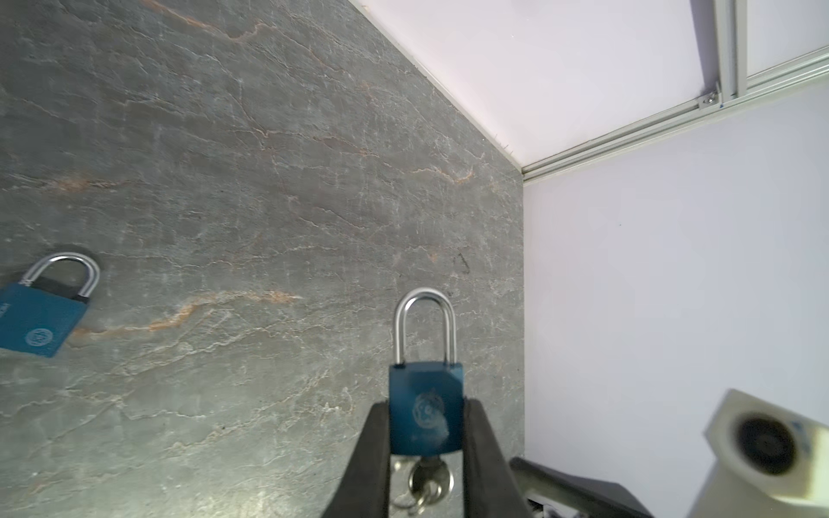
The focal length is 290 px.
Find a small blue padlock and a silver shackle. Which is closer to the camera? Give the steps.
Small blue padlock: pixel (424, 383), depth ≈ 9.0 cm
Silver shackle: pixel (93, 270), depth ≈ 21.0 cm
Depths: 9.0 < 21.0
Closer: small blue padlock
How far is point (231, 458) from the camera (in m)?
0.25
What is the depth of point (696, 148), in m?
0.56
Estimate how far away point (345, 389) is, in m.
0.34
